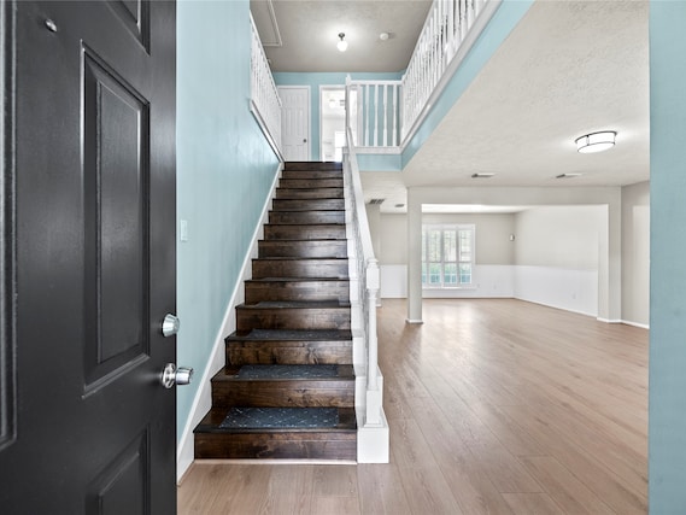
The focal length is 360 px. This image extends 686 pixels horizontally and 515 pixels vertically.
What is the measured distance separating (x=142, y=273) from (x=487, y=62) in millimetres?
2172

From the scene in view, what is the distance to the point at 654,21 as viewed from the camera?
1102 millimetres

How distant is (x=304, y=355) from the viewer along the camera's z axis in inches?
93.7

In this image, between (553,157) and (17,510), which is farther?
(553,157)

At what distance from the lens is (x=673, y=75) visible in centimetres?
105

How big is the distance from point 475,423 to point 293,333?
1.37 meters

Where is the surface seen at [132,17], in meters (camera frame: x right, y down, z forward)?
(-0.44, -0.49, 0.73)

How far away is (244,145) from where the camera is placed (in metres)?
2.95

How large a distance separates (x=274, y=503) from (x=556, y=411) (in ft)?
6.84

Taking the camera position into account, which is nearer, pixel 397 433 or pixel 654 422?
pixel 654 422

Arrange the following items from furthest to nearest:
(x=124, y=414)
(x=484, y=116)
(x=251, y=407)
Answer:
1. (x=484, y=116)
2. (x=251, y=407)
3. (x=124, y=414)

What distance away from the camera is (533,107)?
110 inches

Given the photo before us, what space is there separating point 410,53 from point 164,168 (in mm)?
6206

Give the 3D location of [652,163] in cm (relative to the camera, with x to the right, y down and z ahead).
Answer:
(96, -29, 113)

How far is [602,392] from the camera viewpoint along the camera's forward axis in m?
2.97

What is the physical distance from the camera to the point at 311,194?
14.4 ft

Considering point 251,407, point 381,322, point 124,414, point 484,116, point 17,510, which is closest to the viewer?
point 17,510

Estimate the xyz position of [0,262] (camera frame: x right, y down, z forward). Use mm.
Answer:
(-406, 6, 415)

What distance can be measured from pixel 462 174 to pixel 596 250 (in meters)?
3.73

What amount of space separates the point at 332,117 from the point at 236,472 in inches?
319

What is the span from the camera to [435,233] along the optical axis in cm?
993

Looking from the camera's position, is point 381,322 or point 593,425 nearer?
point 593,425

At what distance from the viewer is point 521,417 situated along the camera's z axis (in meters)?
2.48
